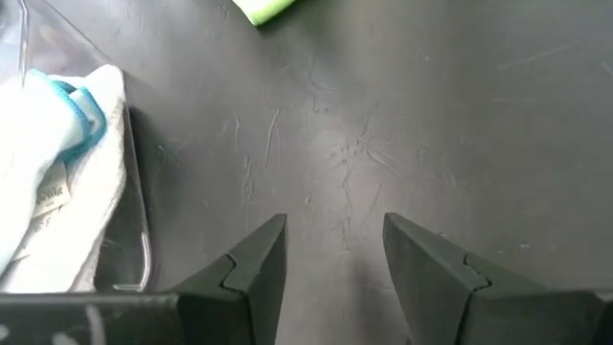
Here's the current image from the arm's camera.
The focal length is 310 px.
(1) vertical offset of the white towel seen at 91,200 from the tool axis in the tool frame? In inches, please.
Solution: 1.1 in down
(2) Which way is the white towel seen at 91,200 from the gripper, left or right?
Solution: left
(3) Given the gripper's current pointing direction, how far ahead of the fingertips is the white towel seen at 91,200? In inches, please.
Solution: approx. 3.3 in
